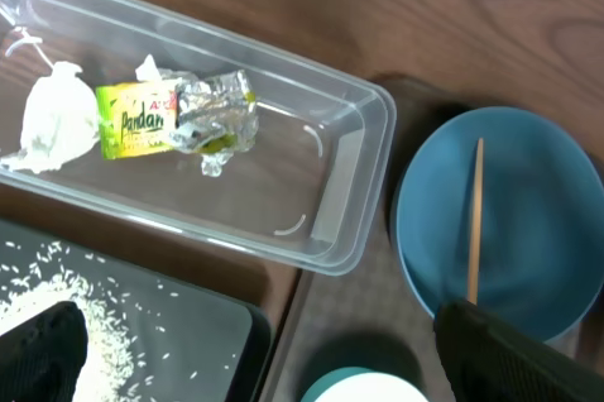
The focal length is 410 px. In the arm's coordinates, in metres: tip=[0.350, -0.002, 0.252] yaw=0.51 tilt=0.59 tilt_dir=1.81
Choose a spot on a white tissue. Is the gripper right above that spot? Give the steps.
White tissue: pixel (60, 119)
Spot straight below the gripper: (203, 248)
Gap right in the picture ≈ -0.110 m
Gap up in the picture ≈ 0.097 m
Picture right, in the arm's axes = (cos(yaw), sin(yaw)) = (cos(0.51), sin(0.51)) = (0.873, 0.488)
Picture up, in the arm's axes = (-sin(yaw), cos(yaw)) = (-0.488, 0.873)
Move = gap right × picture right + gap up × picture up = -0.110 × (0.873, 0.488) + 0.097 × (-0.488, 0.873) = (-0.143, 0.031) m
Goal = tip + move = (0.350, -0.002) + (-0.143, 0.031) = (0.207, 0.029) m
Distance to move = √((-0.143)² + 0.031²) = 0.146 m
Lined up (within 0.02 m)? 0.146 ≥ 0.02, so no
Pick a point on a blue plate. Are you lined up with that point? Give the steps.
Blue plate: pixel (546, 245)
Spot straight below the gripper: (203, 248)
Gap right in the picture ≈ 0.320 m
Gap up in the picture ≈ 0.003 m
Picture right, in the arm's axes = (cos(yaw), sin(yaw)) = (cos(0.51), sin(0.51)) = (0.873, 0.488)
Picture up, in the arm's axes = (-sin(yaw), cos(yaw)) = (-0.488, 0.873)
Move = gap right × picture right + gap up × picture up = 0.320 × (0.873, 0.488) + 0.003 × (-0.488, 0.873) = (0.278, 0.159) m
Goal = tip + move = (0.350, -0.002) + (0.278, 0.159) = (0.628, 0.157) m
Distance to move = √(0.278² + 0.159²) = 0.320 m
Lined up (within 0.02 m)? 0.320 ≥ 0.02, so no
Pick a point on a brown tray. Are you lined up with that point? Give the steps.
Brown tray: pixel (358, 319)
Spot straight below the gripper: (203, 248)
Gap right in the picture ≈ 0.138 m
Gap up in the picture ≈ -0.062 m
Picture right, in the arm's axes = (cos(yaw), sin(yaw)) = (cos(0.51), sin(0.51)) = (0.873, 0.488)
Picture up, in the arm's axes = (-sin(yaw), cos(yaw)) = (-0.488, 0.873)
Move = gap right × picture right + gap up × picture up = 0.138 × (0.873, 0.488) + (-0.062) × (-0.488, 0.873) = (0.151, 0.013) m
Goal = tip + move = (0.350, -0.002) + (0.151, 0.013) = (0.501, 0.011) m
Distance to move = √(0.151² + 0.013²) = 0.152 m
Lined up (within 0.02 m)? 0.152 ≥ 0.02, so no
